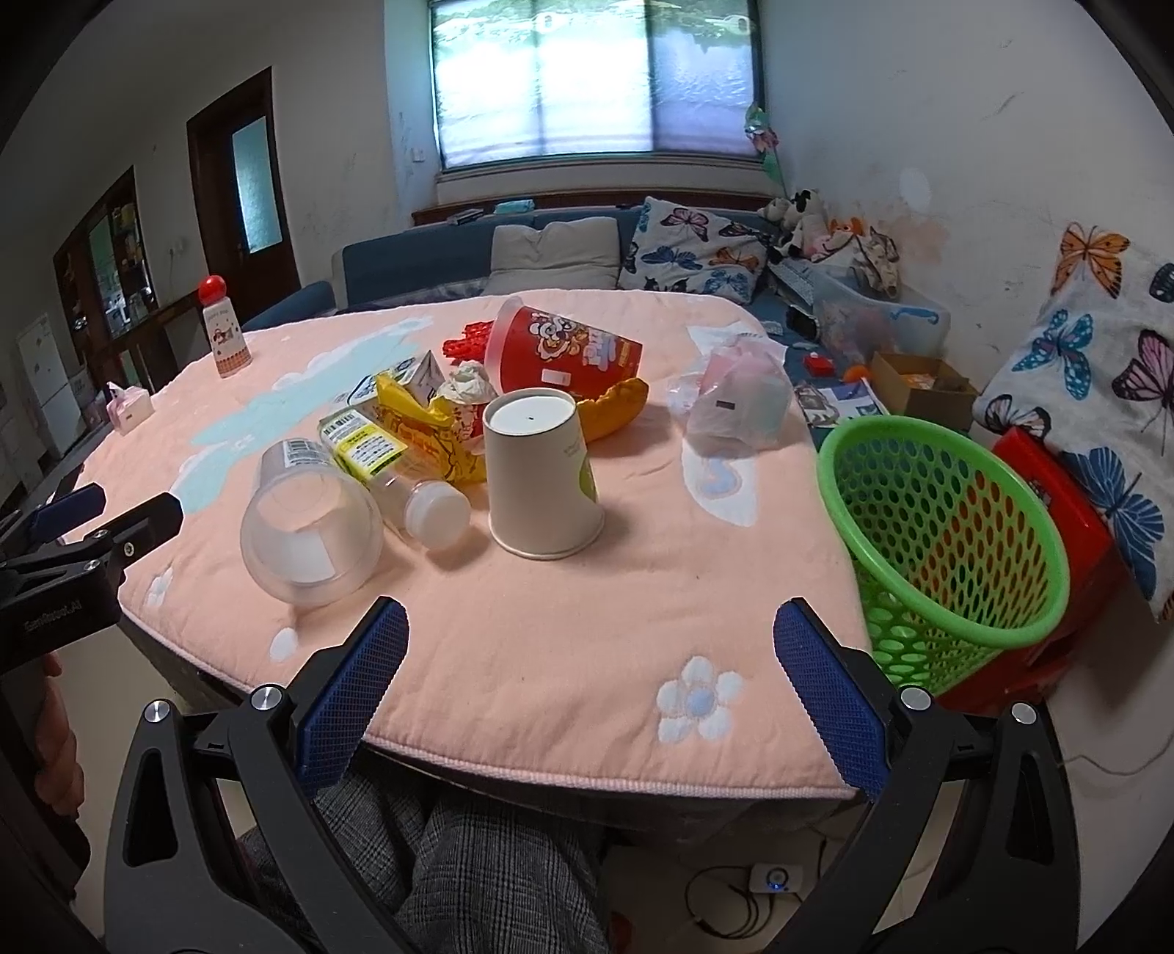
[request] Compute the depth of the crumpled plastic bag in camera coordinates.
[reply] 0.323m
[request] Compute the depth of the upside-down paper cup in camera coordinates.
[reply] 0.242m
[request] Compute the depth of the plastic bottle in camera coordinates.
[reply] 0.266m
[request] Compute the depth of the red noodle tub in camera coordinates.
[reply] 0.336m
[request] Is the breadth of the upside-down paper cup smaller than 0.1m?
[reply] yes
